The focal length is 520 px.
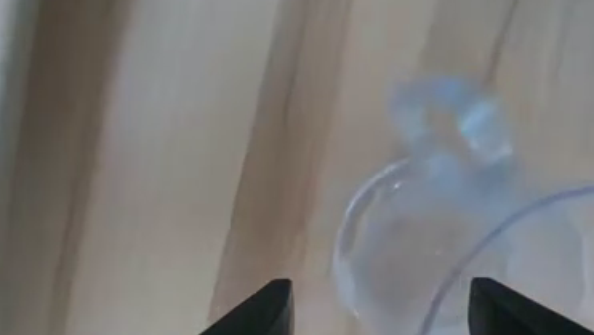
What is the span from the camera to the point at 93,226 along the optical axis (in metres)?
0.165

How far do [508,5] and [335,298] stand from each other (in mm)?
117

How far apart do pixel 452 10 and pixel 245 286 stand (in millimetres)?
115

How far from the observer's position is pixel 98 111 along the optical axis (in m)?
0.161

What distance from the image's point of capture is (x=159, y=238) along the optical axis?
16.8 cm

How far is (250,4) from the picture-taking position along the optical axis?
6.41 inches

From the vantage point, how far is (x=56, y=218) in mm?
163

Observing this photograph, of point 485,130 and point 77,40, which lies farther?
point 485,130

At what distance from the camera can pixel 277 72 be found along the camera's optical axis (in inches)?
6.59

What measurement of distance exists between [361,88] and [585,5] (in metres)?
0.086

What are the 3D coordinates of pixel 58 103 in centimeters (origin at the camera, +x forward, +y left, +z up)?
(15.9, 7.0, 1.8)

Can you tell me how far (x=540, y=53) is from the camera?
0.179m

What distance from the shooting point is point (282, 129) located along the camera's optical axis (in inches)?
6.67

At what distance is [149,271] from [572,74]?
0.530 ft

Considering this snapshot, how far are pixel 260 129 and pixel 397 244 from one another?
62mm

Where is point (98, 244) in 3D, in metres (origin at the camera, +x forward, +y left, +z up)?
(0.165, 0.062, -0.024)

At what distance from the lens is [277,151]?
0.558 ft

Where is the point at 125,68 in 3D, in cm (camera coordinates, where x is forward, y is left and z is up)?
(16.0, 5.0, 2.9)

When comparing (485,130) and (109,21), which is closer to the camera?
(109,21)

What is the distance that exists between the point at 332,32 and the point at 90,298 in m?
0.114
